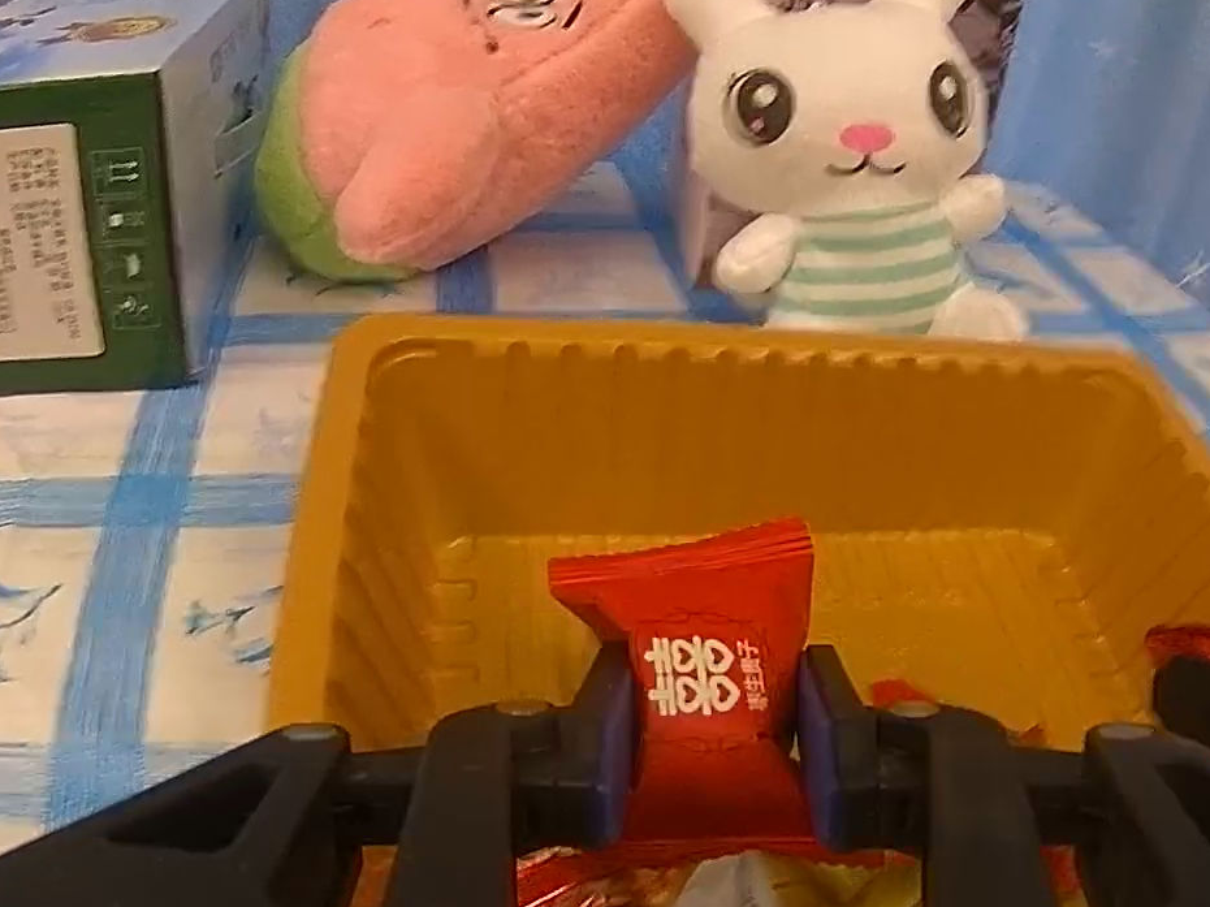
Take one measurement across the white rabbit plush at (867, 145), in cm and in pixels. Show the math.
Actual size: about 12.1 cm
Endpoints: (696, 172), (986, 128)
Apparent size = sqrt((986 - 696)^2 + (172 - 128)^2) = 293 px
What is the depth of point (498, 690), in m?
0.262
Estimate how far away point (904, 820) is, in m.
0.095
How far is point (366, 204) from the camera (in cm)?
34.7
